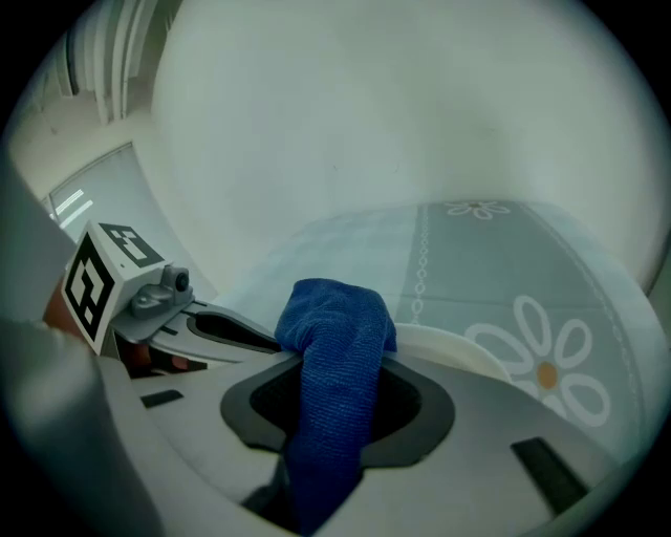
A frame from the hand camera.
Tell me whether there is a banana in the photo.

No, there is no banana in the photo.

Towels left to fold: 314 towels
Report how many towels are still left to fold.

314 towels

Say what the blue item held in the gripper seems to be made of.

Soft woven fabric

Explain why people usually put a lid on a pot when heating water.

A lid traps heat and steam, so the water boils faster.

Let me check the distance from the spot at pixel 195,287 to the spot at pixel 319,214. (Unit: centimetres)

About 177.4 cm.

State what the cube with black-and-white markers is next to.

The marker cube is next to a small grey camera-like part on the other gripper.

